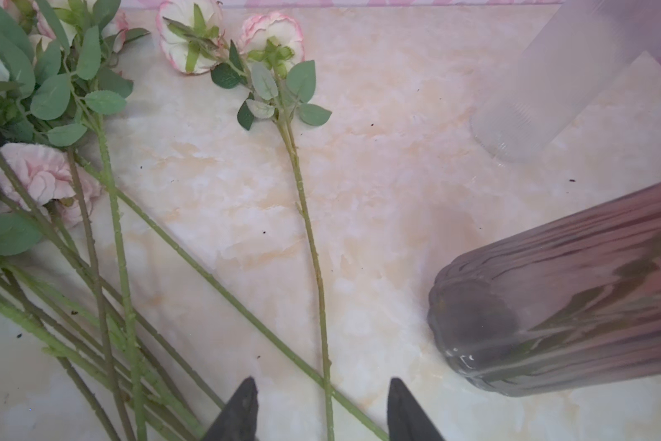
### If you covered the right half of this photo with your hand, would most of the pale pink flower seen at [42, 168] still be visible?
Yes

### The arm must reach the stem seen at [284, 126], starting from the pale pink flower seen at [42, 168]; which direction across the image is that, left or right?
Right

